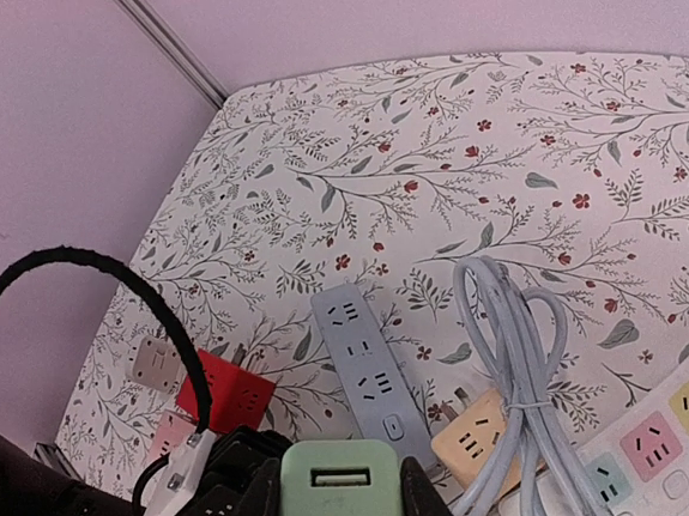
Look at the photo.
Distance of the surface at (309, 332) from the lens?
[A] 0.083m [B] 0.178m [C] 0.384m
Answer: C
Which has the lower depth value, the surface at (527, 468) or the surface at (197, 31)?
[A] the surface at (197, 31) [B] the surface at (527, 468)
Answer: B
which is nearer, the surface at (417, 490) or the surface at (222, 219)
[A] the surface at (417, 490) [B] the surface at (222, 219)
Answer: A
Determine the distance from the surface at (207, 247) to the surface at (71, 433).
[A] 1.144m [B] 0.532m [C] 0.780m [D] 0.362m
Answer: D
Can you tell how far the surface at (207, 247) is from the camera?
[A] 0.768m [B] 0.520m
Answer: B
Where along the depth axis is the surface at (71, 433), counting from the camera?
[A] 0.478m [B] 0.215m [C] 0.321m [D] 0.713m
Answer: A
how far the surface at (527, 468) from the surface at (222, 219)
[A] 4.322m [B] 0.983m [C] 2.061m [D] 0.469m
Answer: D
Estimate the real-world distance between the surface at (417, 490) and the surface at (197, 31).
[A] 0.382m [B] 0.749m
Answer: B
